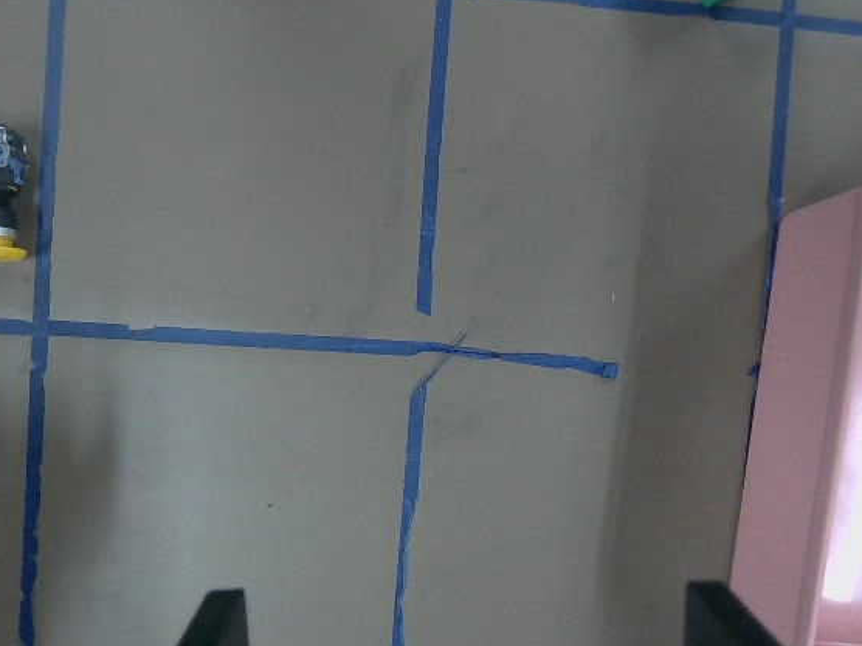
Operator: Is the pink bin at pixel x=816, y=569 positioned less than 0.15 m from the arm's fingertips?
1. No
2. Yes
Robot: 1
